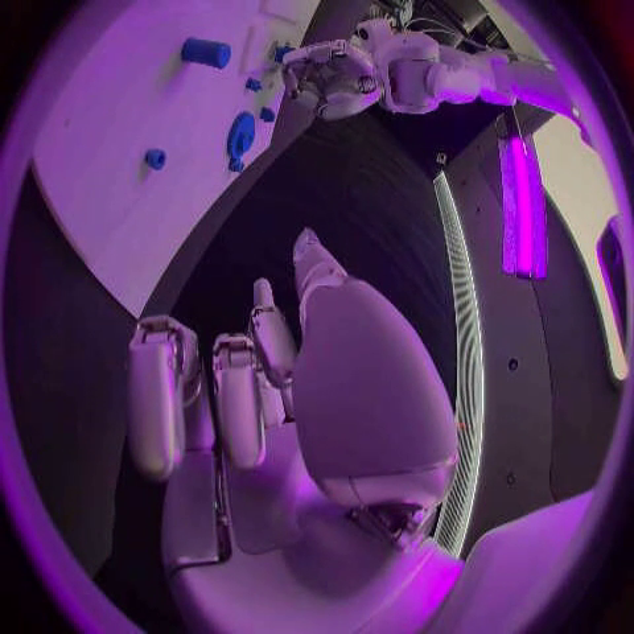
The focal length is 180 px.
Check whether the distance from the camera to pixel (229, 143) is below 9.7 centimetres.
no
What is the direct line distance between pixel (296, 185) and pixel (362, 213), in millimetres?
I get 404 millimetres.
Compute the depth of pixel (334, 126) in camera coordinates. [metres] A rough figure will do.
1.12 metres or so.
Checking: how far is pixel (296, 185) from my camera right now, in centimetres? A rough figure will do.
It's roughly 80 centimetres from the lens.
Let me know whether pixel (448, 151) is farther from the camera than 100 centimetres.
yes
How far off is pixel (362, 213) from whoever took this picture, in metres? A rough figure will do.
It's roughly 0.95 metres from the lens.
